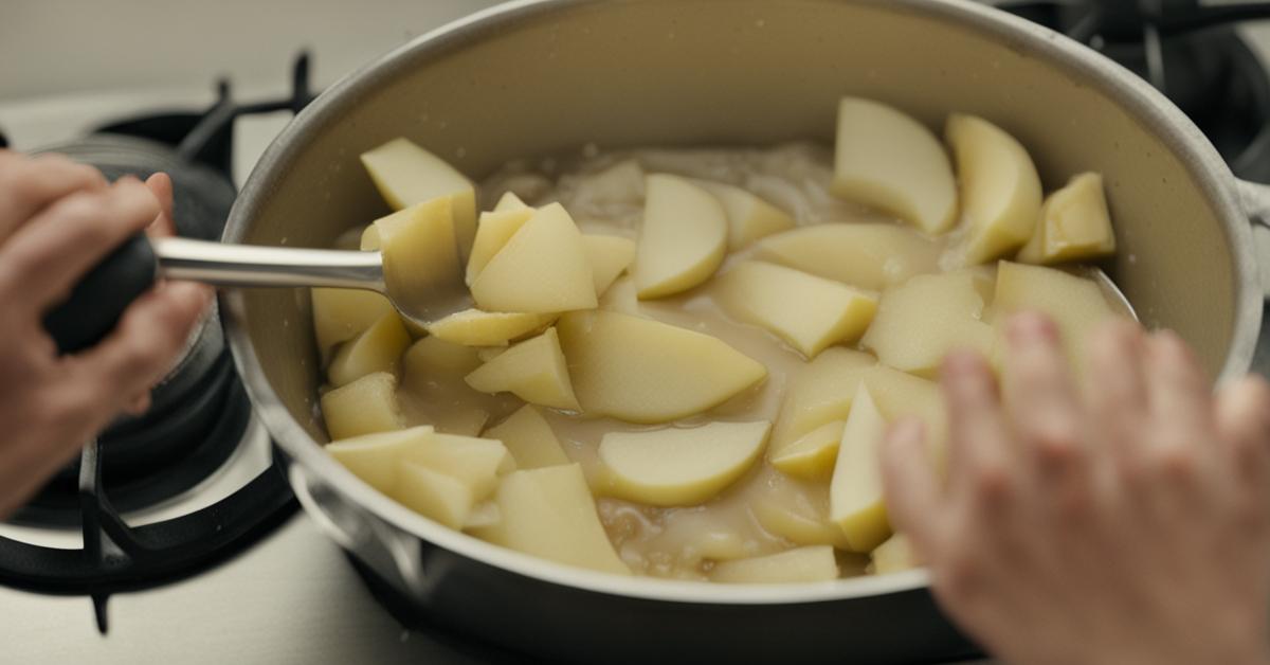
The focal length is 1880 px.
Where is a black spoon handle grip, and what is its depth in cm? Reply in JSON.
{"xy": [103, 295], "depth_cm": 54.5}
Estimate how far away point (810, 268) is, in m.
0.724
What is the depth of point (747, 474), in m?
0.652
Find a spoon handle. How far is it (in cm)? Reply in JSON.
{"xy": [265, 264], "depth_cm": 59.4}
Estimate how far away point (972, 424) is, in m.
0.493
